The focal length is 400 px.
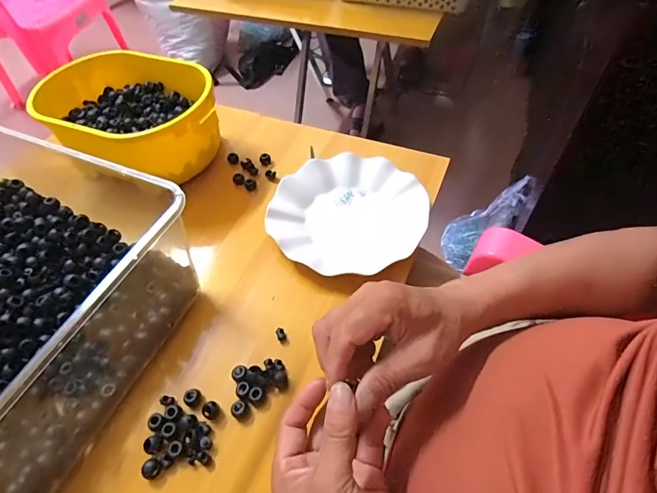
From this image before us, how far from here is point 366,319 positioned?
0.28 m

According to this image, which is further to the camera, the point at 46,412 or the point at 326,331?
the point at 46,412

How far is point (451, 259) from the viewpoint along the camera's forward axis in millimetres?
1001

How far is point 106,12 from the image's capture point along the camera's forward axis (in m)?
1.62

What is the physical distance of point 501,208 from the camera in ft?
3.07

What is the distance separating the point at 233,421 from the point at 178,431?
0.05 meters

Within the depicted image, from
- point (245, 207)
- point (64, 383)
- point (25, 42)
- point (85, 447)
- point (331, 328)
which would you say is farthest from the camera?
point (25, 42)

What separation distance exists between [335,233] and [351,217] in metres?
0.03

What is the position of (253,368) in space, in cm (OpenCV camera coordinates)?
(-7.1, 11.5, 37.8)

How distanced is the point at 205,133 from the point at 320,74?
1.01 metres

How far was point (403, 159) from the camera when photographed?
1.873 feet

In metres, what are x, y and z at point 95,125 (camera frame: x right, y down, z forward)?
(-0.314, -0.162, 0.539)

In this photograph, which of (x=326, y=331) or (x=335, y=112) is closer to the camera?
(x=326, y=331)

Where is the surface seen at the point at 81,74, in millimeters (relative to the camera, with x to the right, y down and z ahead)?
(-350, -244, 567)

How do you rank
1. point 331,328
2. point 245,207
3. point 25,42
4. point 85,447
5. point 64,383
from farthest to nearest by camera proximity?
point 25,42, point 245,207, point 64,383, point 85,447, point 331,328

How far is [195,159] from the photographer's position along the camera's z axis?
20.40 inches

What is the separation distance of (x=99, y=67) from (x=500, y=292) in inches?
23.68

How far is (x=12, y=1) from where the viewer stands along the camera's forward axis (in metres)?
1.50

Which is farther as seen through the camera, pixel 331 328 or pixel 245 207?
pixel 245 207

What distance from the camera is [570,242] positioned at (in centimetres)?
38.4

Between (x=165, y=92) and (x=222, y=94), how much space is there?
1168mm

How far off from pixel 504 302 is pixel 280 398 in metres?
0.21

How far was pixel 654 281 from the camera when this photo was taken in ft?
1.09
